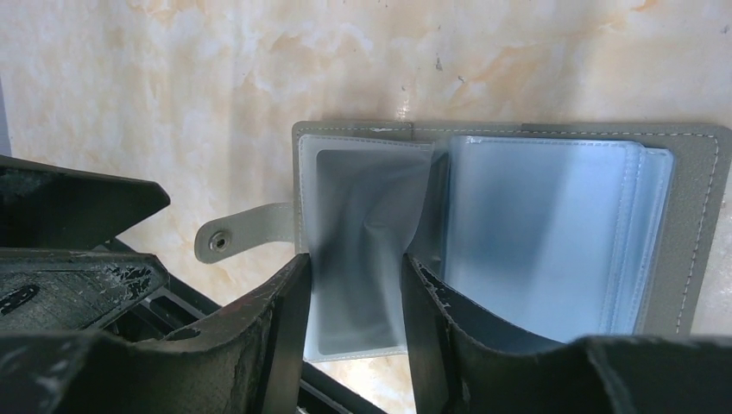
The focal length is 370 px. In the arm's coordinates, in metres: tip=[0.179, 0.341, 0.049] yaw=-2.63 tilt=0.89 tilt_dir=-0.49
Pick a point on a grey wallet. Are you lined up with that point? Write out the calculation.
Grey wallet: pixel (555, 216)
Where the gripper would land, going straight down: (356, 260)
Gap right in the picture ≈ 0.067 m
Gap up in the picture ≈ 0.022 m
Picture right, in the arm's axes = (cos(yaw), sin(yaw)) = (cos(-2.63), sin(-2.63)) = (-0.872, -0.490)
Picture up, in the arm's axes = (-sin(yaw), cos(yaw)) = (0.490, -0.872)
Move = gap right · picture right + gap up · picture up = 0.067 · (-0.872, -0.490) + 0.022 · (0.490, -0.872) = (-0.048, -0.052) m
Goal = tip + move = (0.179, 0.341) + (-0.048, -0.052) = (0.131, 0.289) m
Length of the move = √((-0.048)² + (-0.052)²) = 0.071 m
Lined up (within 0.02 m)? 0.071 ≥ 0.02, so no
